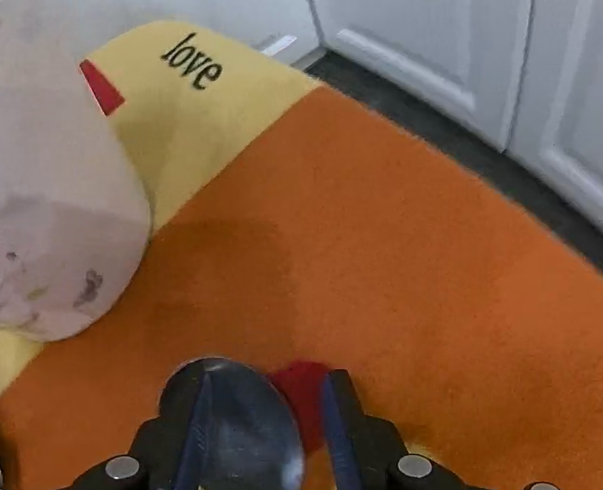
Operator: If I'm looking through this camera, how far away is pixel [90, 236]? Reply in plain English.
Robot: 12.8 cm, roughly.
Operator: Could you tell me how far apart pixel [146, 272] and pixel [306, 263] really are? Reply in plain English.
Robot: roughly 6.0 cm
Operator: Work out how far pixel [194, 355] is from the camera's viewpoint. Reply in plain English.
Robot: Close to 13.4 cm.
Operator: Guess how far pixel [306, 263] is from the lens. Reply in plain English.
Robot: Depth: 14.1 cm.
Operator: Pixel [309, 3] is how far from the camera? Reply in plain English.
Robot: Pixel [309, 3] sits about 76.3 cm away.
